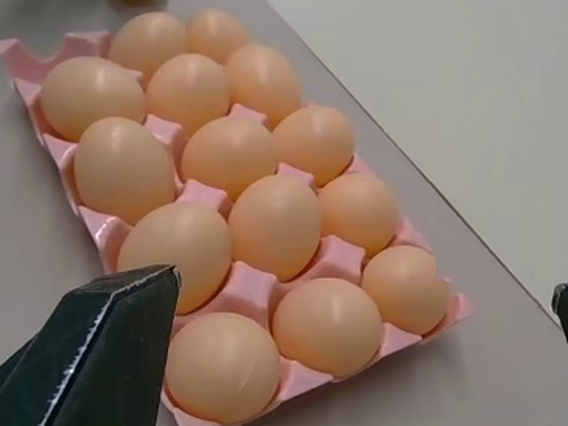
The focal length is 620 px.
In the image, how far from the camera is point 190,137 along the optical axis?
0.30m

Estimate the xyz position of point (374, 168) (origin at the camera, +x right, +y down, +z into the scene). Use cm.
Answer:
(5.4, -2.6, 36.8)

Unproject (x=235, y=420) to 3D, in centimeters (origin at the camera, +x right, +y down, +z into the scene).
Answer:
(-1.6, 6.9, 20.2)

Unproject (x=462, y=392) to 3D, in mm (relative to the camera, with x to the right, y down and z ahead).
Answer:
(78, 79, 260)

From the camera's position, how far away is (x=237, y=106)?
0.32 meters

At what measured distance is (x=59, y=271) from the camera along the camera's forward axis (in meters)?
0.27

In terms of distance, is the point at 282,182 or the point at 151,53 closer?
the point at 282,182

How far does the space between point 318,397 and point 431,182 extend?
0.17 meters

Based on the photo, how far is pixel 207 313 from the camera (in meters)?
0.23

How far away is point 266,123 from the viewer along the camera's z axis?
32.2 centimetres

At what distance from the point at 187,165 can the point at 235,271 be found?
0.06 metres

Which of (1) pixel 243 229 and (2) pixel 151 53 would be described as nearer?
(1) pixel 243 229

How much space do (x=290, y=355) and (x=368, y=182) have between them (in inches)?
3.73

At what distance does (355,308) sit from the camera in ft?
0.75

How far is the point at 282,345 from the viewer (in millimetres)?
228

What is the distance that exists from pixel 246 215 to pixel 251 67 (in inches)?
4.33

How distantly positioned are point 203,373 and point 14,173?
0.16 meters

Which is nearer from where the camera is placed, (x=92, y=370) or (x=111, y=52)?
(x=92, y=370)

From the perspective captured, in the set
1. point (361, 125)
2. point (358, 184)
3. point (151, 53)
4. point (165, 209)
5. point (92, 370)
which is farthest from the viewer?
point (361, 125)

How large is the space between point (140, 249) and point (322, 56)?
25.8 cm

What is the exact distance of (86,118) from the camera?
0.28 m

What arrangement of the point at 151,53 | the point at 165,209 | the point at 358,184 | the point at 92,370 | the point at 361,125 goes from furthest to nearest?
the point at 361,125 > the point at 151,53 > the point at 358,184 > the point at 165,209 > the point at 92,370

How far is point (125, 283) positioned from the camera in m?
0.09
